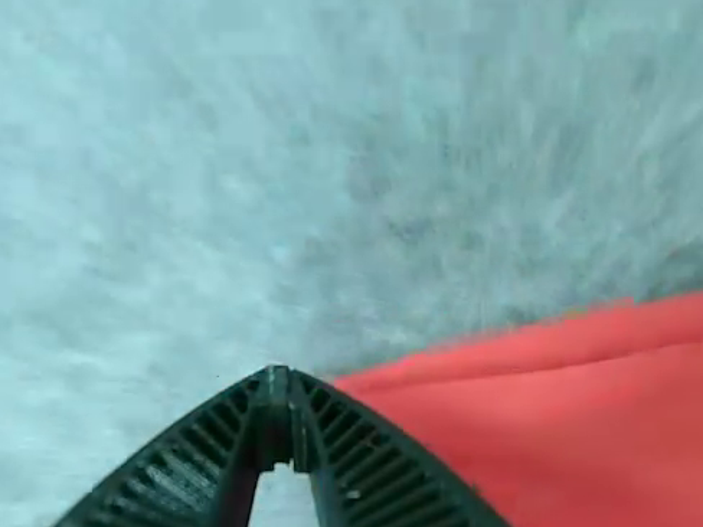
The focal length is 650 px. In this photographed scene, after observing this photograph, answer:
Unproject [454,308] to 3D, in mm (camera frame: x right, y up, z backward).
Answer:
(25, -11, -161)

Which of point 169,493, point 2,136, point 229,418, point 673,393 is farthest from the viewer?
point 673,393

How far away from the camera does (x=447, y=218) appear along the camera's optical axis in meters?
0.16

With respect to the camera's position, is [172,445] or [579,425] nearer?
[172,445]

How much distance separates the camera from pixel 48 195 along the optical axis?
14.8 centimetres

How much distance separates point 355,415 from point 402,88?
0.08 m

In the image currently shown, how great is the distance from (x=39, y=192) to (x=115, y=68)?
0.03 m

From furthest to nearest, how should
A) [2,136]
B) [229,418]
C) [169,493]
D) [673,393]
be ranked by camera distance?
[673,393], [2,136], [229,418], [169,493]

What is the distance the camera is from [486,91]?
153 mm

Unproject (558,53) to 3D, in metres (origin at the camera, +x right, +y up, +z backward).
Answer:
(0.047, 0.047, -0.153)

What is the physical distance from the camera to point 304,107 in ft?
0.49

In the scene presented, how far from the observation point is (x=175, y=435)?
0.10 m

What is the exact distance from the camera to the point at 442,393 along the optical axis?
16.2cm

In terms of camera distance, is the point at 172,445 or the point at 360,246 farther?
the point at 360,246

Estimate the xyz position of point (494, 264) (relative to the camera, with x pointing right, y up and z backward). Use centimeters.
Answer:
(3.4, 0.0, -16.0)

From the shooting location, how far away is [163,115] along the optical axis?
148 millimetres

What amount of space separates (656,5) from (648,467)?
0.360 feet

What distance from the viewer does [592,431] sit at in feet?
0.54

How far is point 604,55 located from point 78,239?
0.13 m

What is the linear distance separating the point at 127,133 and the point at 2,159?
0.03m

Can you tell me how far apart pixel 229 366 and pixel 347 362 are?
2.9 centimetres

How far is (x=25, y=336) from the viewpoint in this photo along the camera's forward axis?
15.3 cm
